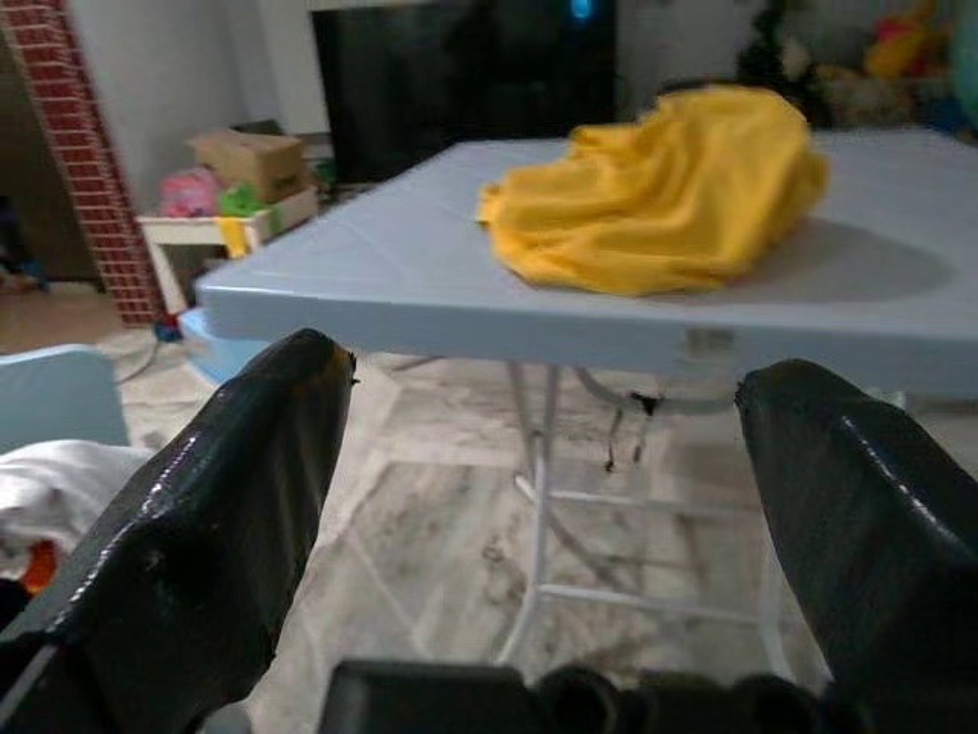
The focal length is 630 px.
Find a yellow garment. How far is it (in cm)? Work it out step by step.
Location: (670, 202)
Edge pixels: (504, 262), (807, 147)
Span in the image = √((807 - 504)² + (262 - 147)²) = 324 px
Real span ≈ 22.4 cm
Depth = focal length · real span / span in the image = 630 · 22.4 / 324 = 43.6 cm
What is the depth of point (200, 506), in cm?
6.0
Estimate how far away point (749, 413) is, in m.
0.099
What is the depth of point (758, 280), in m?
0.432
